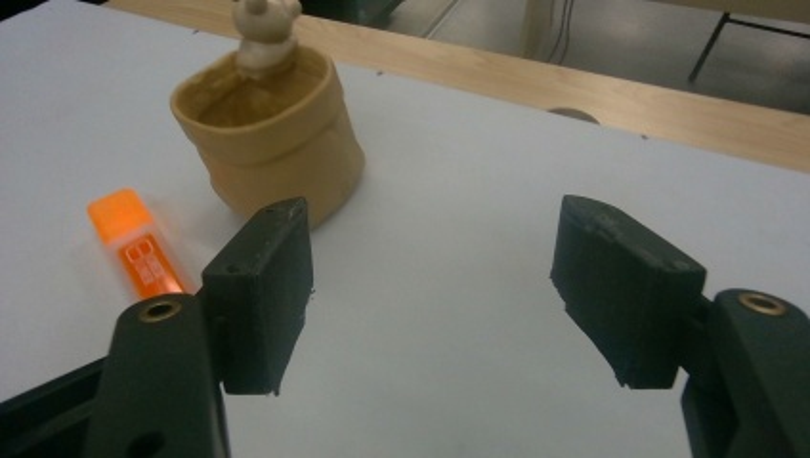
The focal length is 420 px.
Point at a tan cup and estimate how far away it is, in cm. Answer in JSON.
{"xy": [268, 130], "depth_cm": 18.2}
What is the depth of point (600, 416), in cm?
17.0
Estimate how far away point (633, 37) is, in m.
1.735
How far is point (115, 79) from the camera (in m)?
0.349
